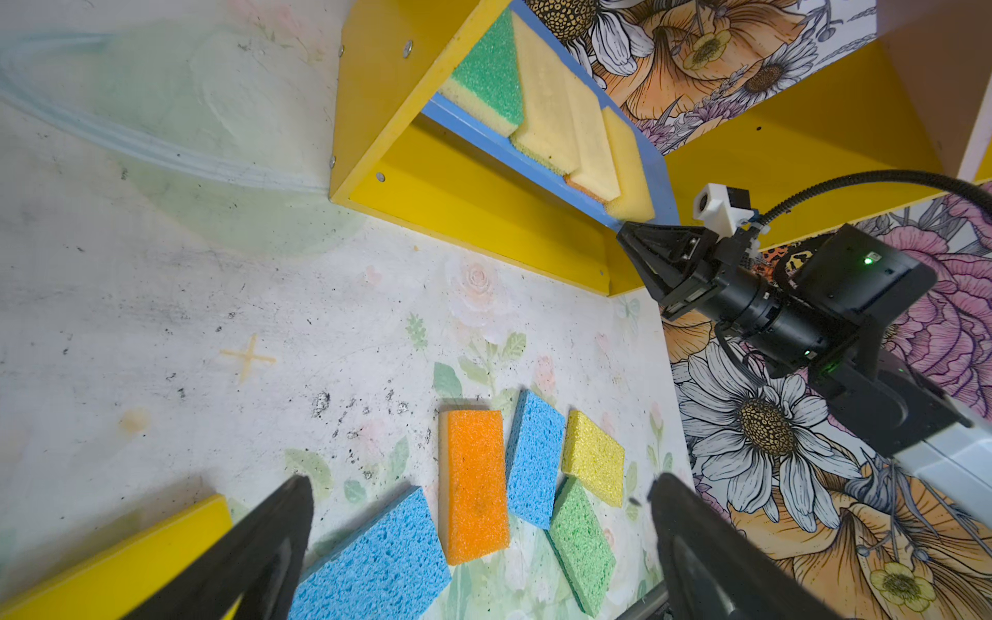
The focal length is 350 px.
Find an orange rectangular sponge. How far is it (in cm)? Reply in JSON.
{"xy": [473, 515], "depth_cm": 31.2}
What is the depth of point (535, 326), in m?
0.471
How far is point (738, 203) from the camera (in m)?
0.370
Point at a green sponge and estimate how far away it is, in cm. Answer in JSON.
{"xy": [587, 560], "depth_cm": 39.8}
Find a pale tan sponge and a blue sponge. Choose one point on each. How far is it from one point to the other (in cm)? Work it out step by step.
Pale tan sponge: pixel (632, 207), depth: about 36.8 cm
Blue sponge: pixel (535, 442), depth: about 39.6 cm
Difference in the image plane: about 26.2 cm
Depth difference = 39.6 - 36.8 = 2.8 cm
Distance = sqrt(difference in the image plane^2 + depth difference^2) = sqrt(26.2^2 + 2.8^2) = 26.3 cm
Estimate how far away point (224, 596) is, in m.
0.063
